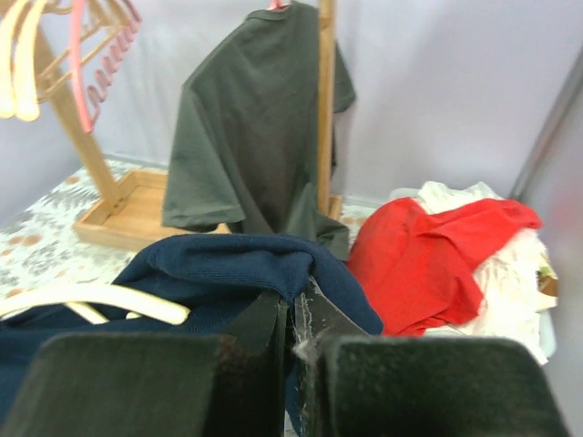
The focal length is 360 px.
Let me know whether the spot at (186, 191) is farther from the camera than 200 millimeters. Yes or no? Answer: Yes.
Estimate the true distance between the spot at (113, 128) and the spot at (126, 42). Answer in mm. Answer: 418
How distant is the spot at (445, 260) from the spot at (389, 411) (mm)? Answer: 561
Estimate depth: the spot at (126, 42). Answer in mm. Answer: 651
What distance is there between the spot at (454, 30) and the spot at (565, 58) (mm)? Answer: 195
Ranking the spot at (113, 128) and the spot at (565, 58) by distance from the camera, which comes out farther? Answer: spot at (113, 128)
